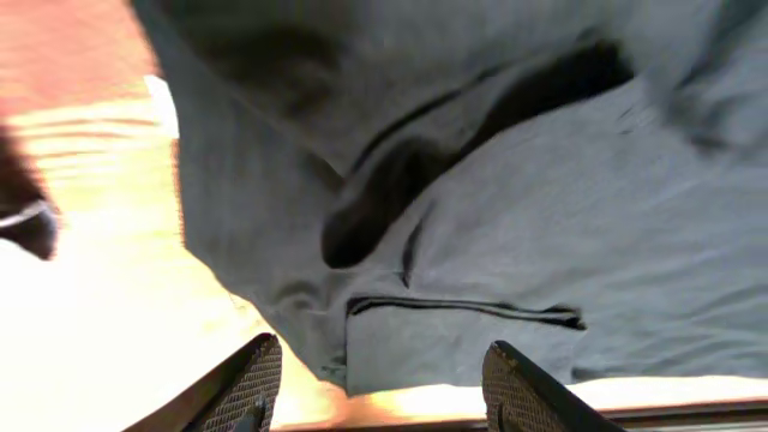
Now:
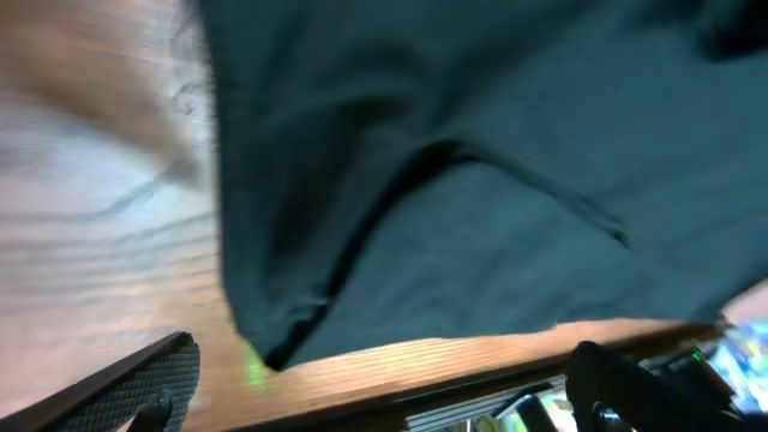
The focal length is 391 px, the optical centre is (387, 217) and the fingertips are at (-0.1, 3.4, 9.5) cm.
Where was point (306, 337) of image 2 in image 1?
[349, 383]
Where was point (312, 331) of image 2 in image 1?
[350, 380]
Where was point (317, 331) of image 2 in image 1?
[352, 380]
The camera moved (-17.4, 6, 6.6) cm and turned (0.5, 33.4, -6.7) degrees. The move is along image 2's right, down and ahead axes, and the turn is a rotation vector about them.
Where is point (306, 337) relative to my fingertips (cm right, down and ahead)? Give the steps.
Same point in image 1: (349, 383)
Lens distortion: small
Corrected for the turn = (349, 383) rotated by (-0.5, -33.4, 6.7) degrees = (41, 414)
Shift in x = 41 - 306 = -265 px
Pixels from centre = 41 - 387 = -346 px
Depth = (focal length · move right - pixels from centre · move ahead) / shift = (391 · (-17.4) - (-346) · 6.6) / (-265) = (-6803.4 - (-2283.6)) / (-265) = -4519.8 / (-265) = 17.1 cm
Right of the camera = (x - centre x) · depth / focal length = (306 - 387) · 17.1 / 391 = -3.5 cm
Down from the camera = (y - centre y) · depth / focal length = (337 - 217) · 17.1 / 391 = 5.2 cm
From the fingertips = (right, down, depth) - fingertips = (-3.5, 5.2, 17.1) - (-0.1, 3.4, 9.5) = (-3.4, 1.8, 7.6) cm
Between the fingers? no
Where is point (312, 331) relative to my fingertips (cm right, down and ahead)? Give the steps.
Same point in image 1: (350, 380)
Lens distortion: small
Corrected for the turn = (350, 380) rotated by (-0.5, -33.4, 6.7) degrees = (43, 410)
Shift in x = 43 - 312 = -269 px
Pixels from centre = 43 - 387 = -344 px
Depth = (focal length · move right - pixels from centre · move ahead) / shift = (391 · (-17.4) - (-344) · 6.6) / (-269) = (-6803.4 - (-2270.4)) / (-269) = -4533 / (-269) = 16.9 cm
Right of the camera = (x - centre x) · depth / focal length = (312 - 387) · 16.9 / 391 = -3.2 cm
Down from the camera = (y - centre y) · depth / focal length = (331 - 217) · 16.9 / 391 = 4.9 cm
From the fingertips = (right, down, depth) - fingertips = (-3.2, 4.9, 16.9) - (-0.1, 3.4, 9.5) = (-3.1, 1.5, 7.4) cm
Between the fingers? no
